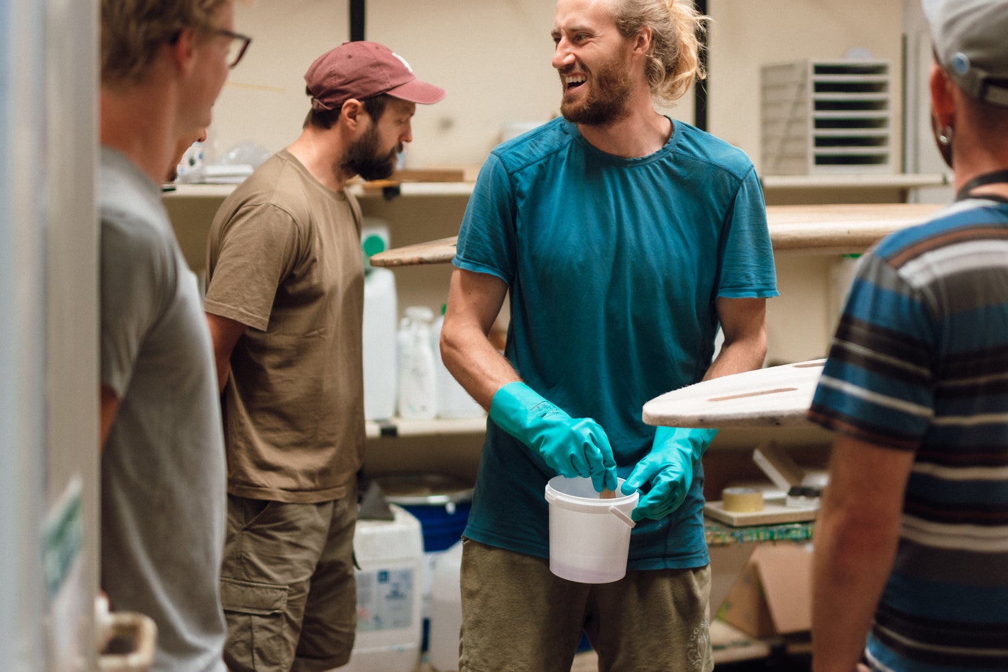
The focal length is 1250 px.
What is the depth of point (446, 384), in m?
3.672
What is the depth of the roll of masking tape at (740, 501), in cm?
358.8
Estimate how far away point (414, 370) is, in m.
3.615
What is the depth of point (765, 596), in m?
3.926
